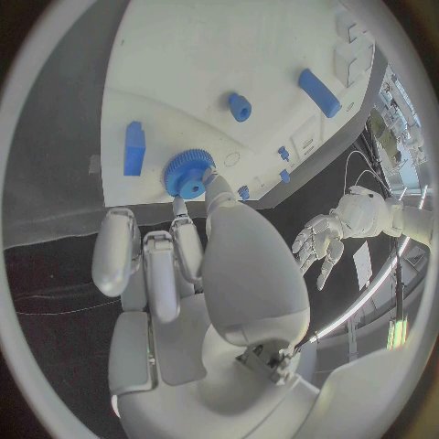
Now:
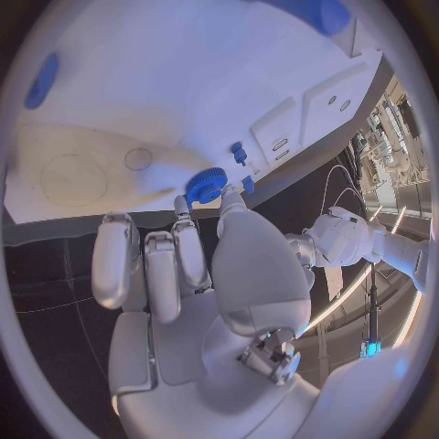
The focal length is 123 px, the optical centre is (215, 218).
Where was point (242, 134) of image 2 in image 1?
[284, 141]
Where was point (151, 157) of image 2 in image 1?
[238, 157]
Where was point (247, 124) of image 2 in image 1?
[289, 135]
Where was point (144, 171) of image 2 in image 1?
[230, 166]
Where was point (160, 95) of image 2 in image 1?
[262, 126]
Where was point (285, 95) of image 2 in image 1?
[310, 114]
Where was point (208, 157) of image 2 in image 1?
[265, 157]
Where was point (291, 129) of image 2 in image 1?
[314, 132]
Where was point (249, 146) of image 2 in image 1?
[289, 148]
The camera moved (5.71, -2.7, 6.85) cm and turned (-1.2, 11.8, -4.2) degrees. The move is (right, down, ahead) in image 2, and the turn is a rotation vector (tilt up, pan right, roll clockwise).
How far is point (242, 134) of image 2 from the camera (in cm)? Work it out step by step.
Match in image 1: (284, 141)
Lens distortion: too large to triangulate
Estimated depth ≈ 11.5 cm
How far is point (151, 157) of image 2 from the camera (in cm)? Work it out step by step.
Match in image 1: (238, 157)
Lens distortion: too large to triangulate
Estimated depth ≈ 9.1 cm
